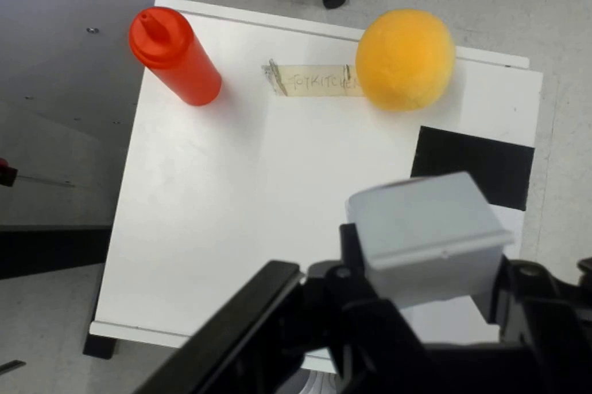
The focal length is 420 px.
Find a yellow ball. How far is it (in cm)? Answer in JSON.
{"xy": [405, 56], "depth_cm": 25.6}
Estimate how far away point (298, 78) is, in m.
0.313
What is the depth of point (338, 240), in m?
0.313
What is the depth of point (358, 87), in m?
0.314
